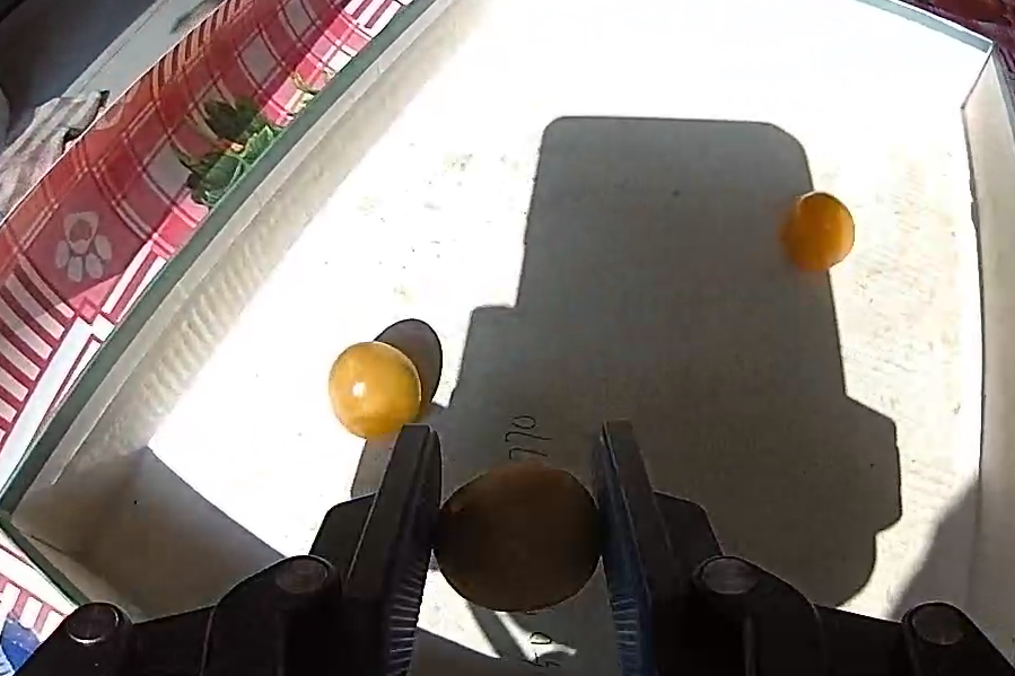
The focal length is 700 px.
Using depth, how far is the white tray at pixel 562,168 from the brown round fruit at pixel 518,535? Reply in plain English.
They're about 13.2 cm apart.

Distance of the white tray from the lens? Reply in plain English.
Approximately 21.2 cm.

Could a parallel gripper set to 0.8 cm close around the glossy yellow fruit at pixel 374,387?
No

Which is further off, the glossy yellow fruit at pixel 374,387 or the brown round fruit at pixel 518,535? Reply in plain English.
I'd go with the glossy yellow fruit.

